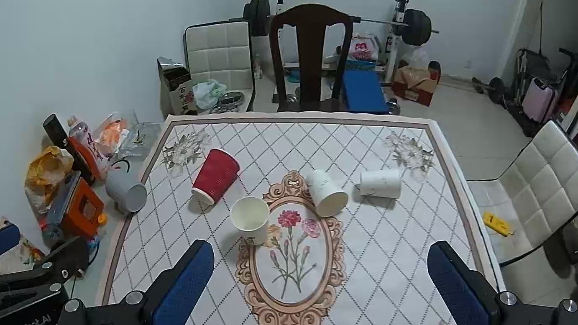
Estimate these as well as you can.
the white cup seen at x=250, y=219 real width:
0.07 m
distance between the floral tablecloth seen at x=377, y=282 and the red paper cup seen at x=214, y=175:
0.39 m
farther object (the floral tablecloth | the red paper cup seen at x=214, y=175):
the red paper cup
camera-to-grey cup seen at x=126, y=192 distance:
0.46 m
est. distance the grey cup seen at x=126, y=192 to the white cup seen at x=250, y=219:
0.30 m
